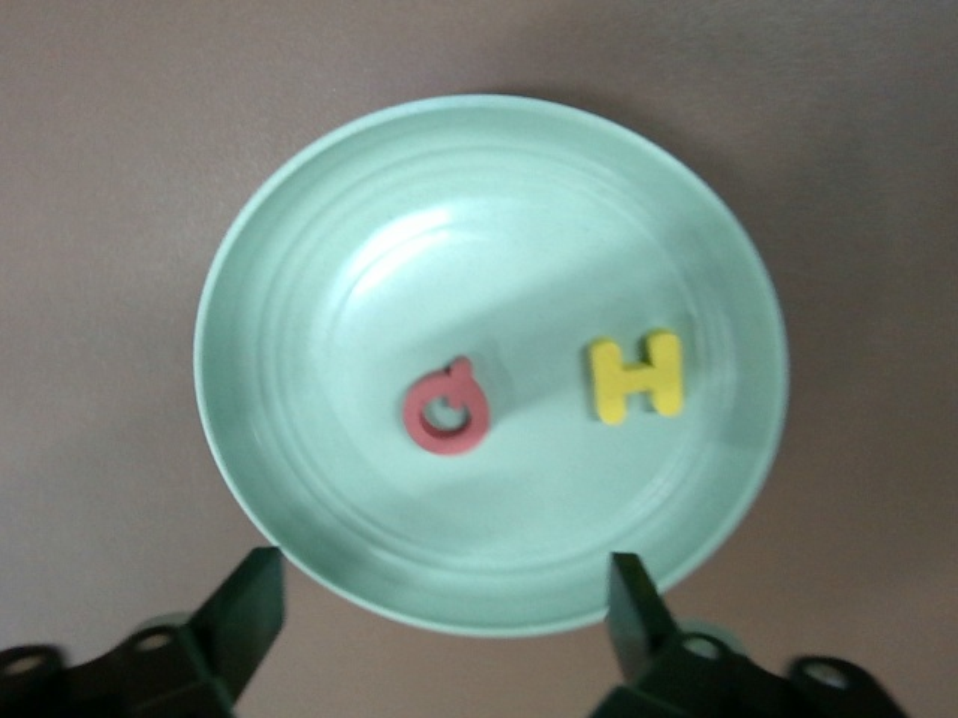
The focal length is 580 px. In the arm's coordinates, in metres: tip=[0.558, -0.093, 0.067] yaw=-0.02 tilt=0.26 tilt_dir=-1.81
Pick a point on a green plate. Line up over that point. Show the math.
Green plate: at (270, 449)
Where the gripper would land: (467, 460)
Gap right in the image ~ -0.076 m
Gap up in the image ~ 0.008 m
Image right, in the arm's axes = (cos(yaw), sin(yaw)) = (cos(-0.02), sin(-0.02)) = (1.000, -0.020)
Image up, in the arm's axes = (-sin(yaw), cos(yaw)) = (0.020, 1.000)
Move = gap right * image right + gap up * image up = -0.076 * (1.000, -0.020) + 0.008 * (0.020, 1.000) = (-0.076, 0.010) m
Goal = tip + move = (0.558, -0.093) + (-0.076, 0.010) = (0.482, -0.083) m
Length of the move = sqrt((-0.076)**2 + 0.010**2) = 0.077 m
Already lined up (within 0.02 m)? 0.077 >= 0.02, so no
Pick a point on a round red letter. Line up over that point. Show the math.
Round red letter: at (445, 409)
Where the gripper would land: (467, 460)
Gap right in the image ~ -0.007 m
Gap up in the image ~ 0.024 m
Image right, in the arm's axes = (cos(yaw), sin(yaw)) = (cos(-0.02), sin(-0.02)) = (1.000, -0.020)
Image up, in the arm's axes = (-sin(yaw), cos(yaw)) = (0.020, 1.000)
Move = gap right * image right + gap up * image up = -0.007 * (1.000, -0.020) + 0.024 * (0.020, 1.000) = (-0.007, 0.024) m
Goal = tip + move = (0.558, -0.093) + (-0.007, 0.024) = (0.551, -0.069) m
Length of the move = sqrt((-0.007)**2 + 0.024**2) = 0.025 m
Already lined up (within 0.02 m)? 0.025 >= 0.02, so no
